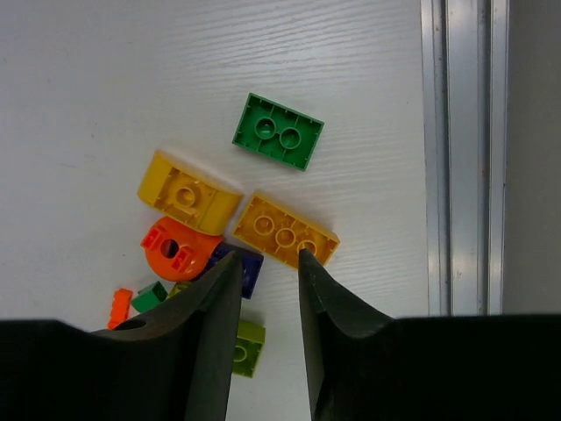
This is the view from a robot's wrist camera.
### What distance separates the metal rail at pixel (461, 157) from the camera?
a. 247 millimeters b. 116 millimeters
a

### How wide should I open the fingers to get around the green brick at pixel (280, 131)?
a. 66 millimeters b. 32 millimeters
b

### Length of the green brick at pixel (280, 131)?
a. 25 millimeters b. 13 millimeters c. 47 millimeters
c

